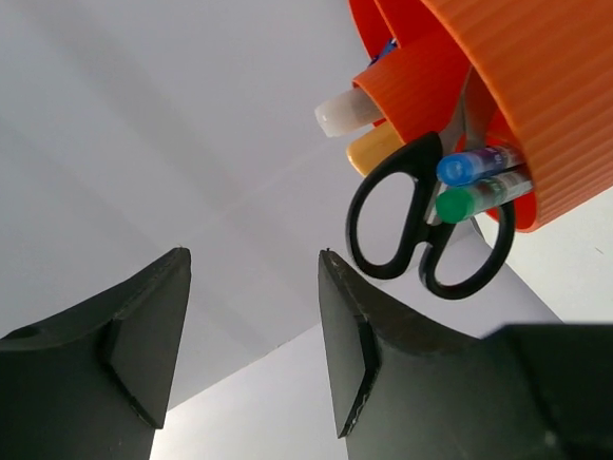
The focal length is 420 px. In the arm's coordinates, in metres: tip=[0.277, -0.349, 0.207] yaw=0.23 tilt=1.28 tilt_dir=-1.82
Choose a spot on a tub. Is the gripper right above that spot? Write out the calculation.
Tub: at (513, 54)
Where the gripper would land: (522, 98)
Offset right in the image ≈ -0.015 m
Offset up in the image ≈ 0.001 m
Image right, in the arm's axes = (cos(yaw), sin(yaw)) = (cos(0.23), sin(0.23)) = (0.974, 0.228)
Image up, in the arm's axes = (-sin(yaw), cos(yaw)) = (-0.228, 0.974)
Move = offset right × image right + offset up × image up = -0.015 × (0.974, 0.228) + 0.001 × (-0.228, 0.974) = (-0.015, -0.002) m
Target = tip + move = (0.277, -0.349) + (-0.015, -0.002) = (0.262, -0.351) m
Distance to move = √((-0.015)² + (-0.002)²) = 0.015 m
Lined up (within 0.02 m)? 0.015 < 0.02, so yes
